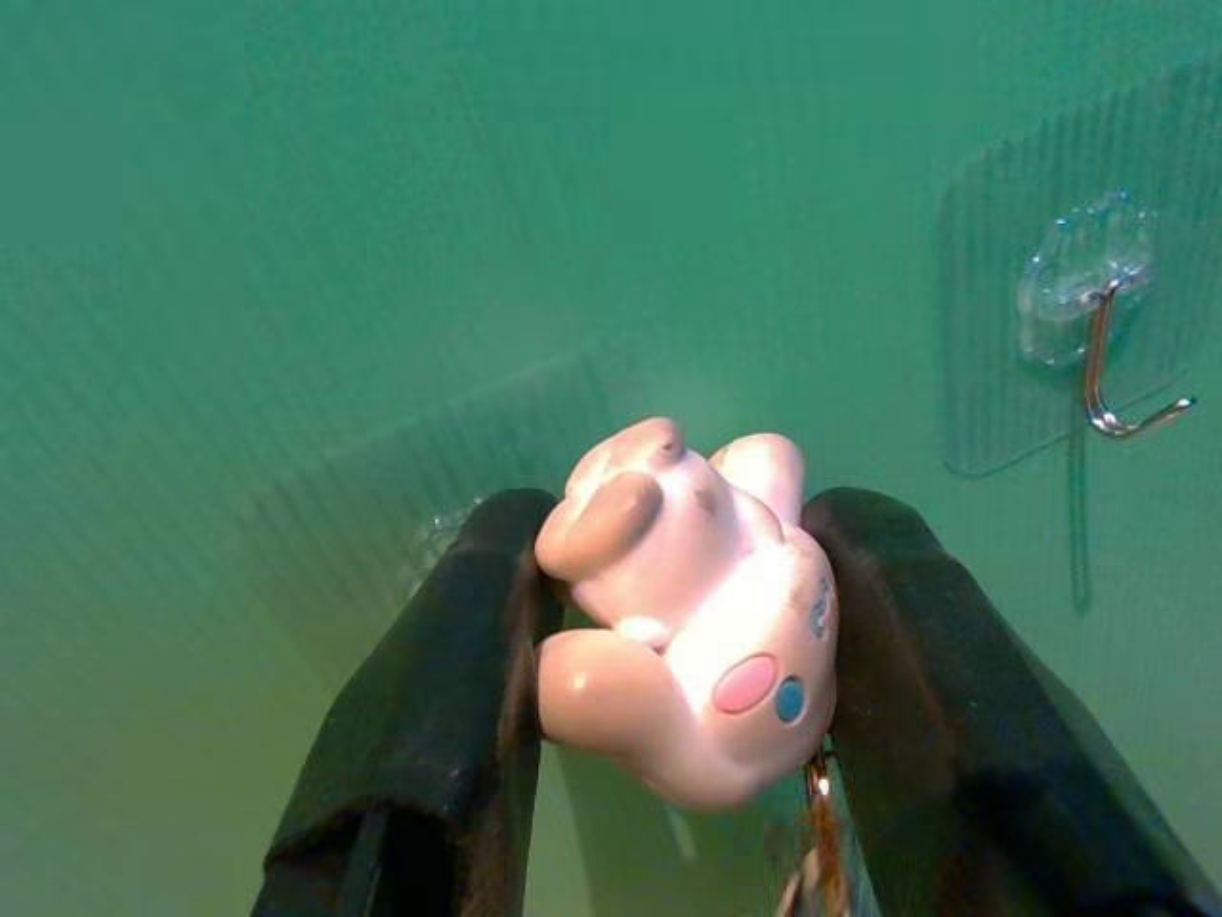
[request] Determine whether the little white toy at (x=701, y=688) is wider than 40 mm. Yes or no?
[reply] No
